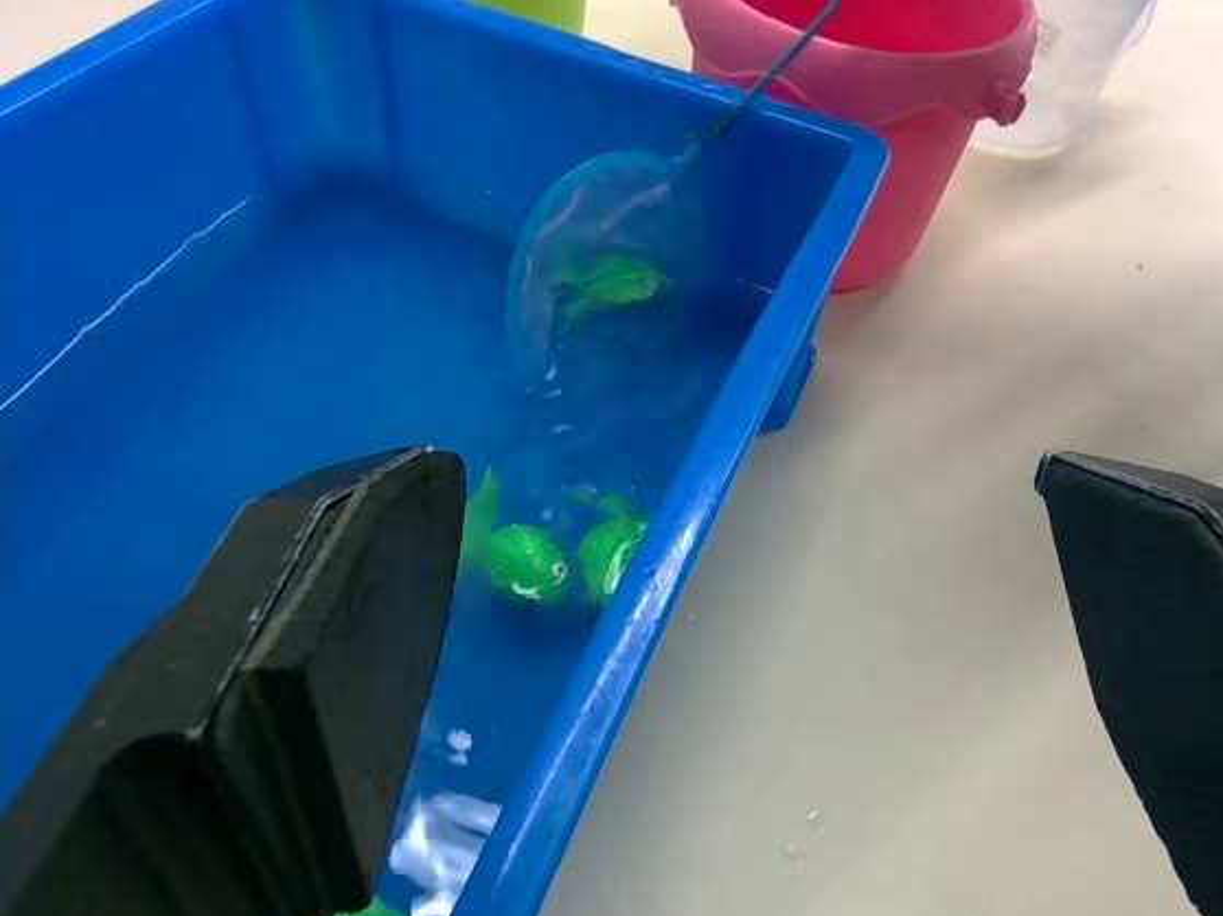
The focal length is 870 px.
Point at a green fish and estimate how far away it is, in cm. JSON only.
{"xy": [529, 568], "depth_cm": 20.4}
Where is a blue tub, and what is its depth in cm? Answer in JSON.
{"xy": [270, 196], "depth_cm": 27.7}
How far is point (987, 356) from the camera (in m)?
0.32
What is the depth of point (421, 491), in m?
0.08
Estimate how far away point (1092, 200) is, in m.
0.39
